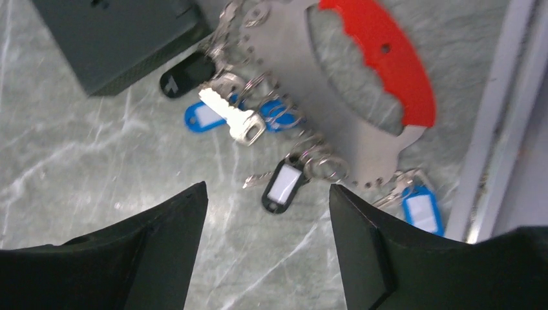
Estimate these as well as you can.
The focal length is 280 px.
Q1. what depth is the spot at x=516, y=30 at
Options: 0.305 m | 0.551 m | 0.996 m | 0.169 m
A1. 0.169 m

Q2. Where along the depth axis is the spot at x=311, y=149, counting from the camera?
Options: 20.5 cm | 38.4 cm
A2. 20.5 cm

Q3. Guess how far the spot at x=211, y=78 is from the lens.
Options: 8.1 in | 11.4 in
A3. 8.1 in

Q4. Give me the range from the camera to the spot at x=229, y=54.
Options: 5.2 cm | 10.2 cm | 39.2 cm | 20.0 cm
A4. 20.0 cm

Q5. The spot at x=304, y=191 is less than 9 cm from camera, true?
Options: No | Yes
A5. No

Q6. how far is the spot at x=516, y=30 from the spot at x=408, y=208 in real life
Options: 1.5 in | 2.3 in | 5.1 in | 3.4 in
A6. 5.1 in

